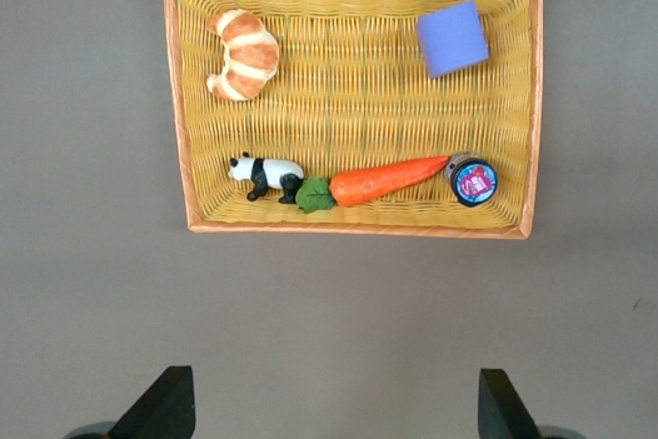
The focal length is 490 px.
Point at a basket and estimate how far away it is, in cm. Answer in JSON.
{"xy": [353, 101], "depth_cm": 58.1}
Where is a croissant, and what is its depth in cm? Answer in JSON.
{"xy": [250, 45], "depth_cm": 52.7}
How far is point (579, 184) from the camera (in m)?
0.594
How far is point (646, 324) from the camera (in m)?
0.629
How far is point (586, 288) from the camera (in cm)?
62.2
